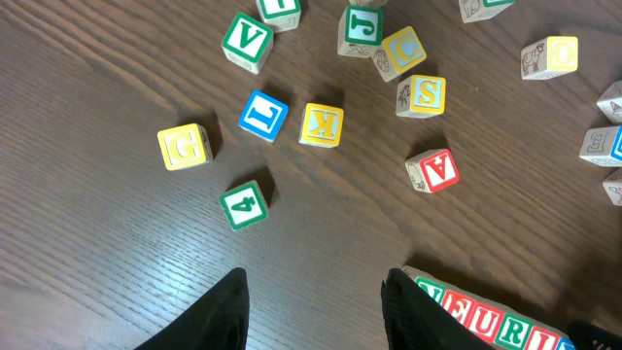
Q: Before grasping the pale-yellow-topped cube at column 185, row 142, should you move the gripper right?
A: No.
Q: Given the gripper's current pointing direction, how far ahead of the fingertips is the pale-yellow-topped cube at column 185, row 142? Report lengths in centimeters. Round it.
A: Approximately 15cm.
